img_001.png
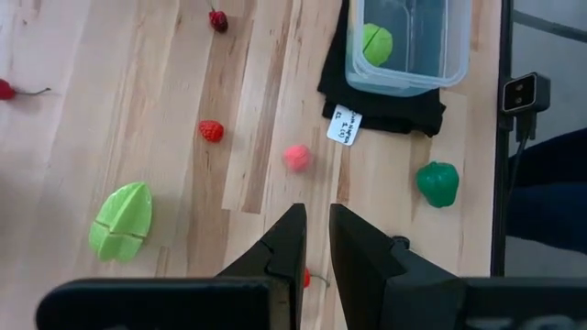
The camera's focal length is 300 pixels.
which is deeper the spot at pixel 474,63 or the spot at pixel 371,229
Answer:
spot at pixel 474,63
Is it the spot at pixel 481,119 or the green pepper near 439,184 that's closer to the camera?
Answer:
green pepper near 439,184
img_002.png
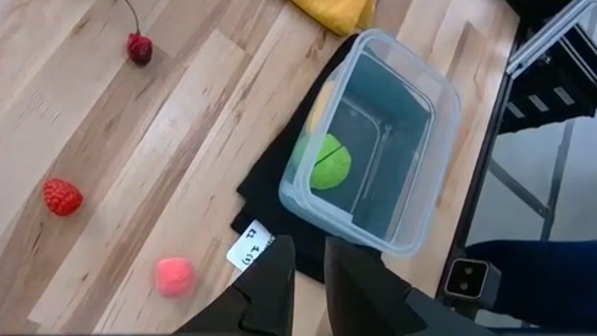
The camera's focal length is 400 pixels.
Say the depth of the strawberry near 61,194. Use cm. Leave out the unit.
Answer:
26.7
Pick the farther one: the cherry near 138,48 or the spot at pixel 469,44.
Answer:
spot at pixel 469,44
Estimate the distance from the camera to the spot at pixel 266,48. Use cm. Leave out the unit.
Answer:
39.6
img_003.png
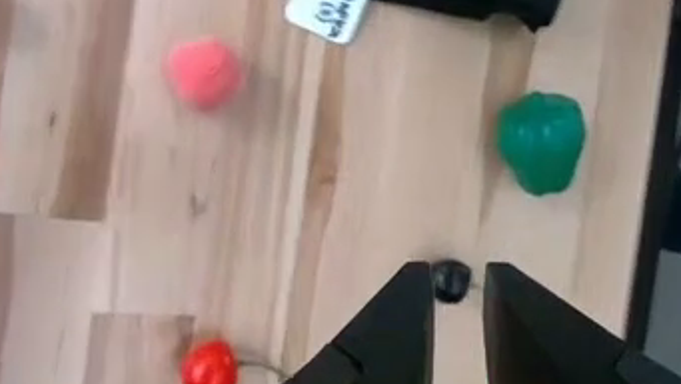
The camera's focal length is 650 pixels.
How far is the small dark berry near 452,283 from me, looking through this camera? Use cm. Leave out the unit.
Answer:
34.4
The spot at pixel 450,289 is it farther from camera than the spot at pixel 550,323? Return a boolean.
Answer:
True
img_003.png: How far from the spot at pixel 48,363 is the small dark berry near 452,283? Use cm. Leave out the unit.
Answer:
19.3
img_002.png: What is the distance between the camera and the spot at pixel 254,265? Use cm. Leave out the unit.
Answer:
8.4
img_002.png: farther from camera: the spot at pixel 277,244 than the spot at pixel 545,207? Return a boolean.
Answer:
False
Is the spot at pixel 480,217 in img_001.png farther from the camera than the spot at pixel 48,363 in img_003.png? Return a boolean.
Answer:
True
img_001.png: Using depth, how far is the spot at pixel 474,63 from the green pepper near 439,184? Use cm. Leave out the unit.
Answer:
21.0
